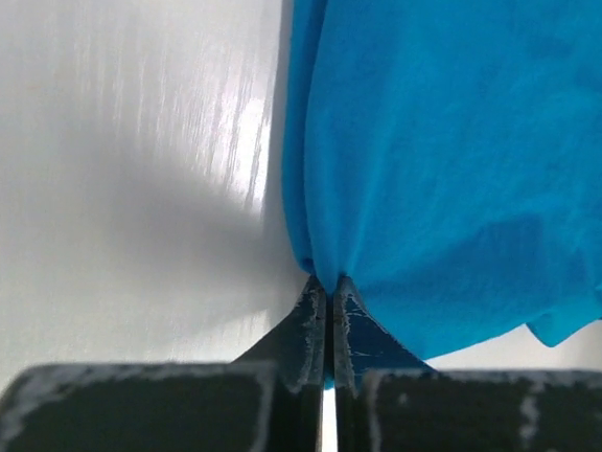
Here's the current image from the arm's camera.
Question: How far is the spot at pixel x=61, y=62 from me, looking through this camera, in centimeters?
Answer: 10.0 cm

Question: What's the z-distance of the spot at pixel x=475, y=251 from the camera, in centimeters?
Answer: 17.2 cm

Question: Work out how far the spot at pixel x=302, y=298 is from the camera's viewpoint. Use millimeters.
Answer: 121 mm

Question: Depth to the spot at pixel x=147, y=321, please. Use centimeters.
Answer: 13.1 cm

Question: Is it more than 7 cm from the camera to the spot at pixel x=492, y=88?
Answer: Yes

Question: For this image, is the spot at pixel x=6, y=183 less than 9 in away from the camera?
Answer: Yes

